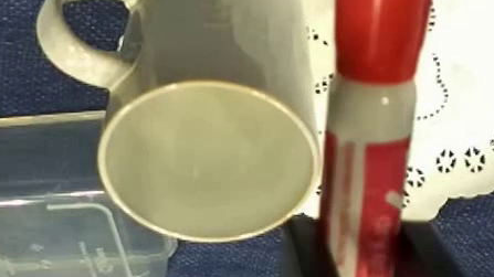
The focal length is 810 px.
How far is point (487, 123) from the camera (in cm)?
44.5
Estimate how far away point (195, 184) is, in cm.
33.6
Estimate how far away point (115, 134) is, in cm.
30.8
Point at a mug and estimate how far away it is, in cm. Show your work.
Pixel: (206, 156)
Edges: (106, 122), (309, 62)
Apparent size = √((309 - 106)² + (122 - 62)²) = 212 px
Real size ≈ 8.3 cm
Depth = focal length · real size / apparent size = 810 · 8.3 / 212 = 31.7 cm
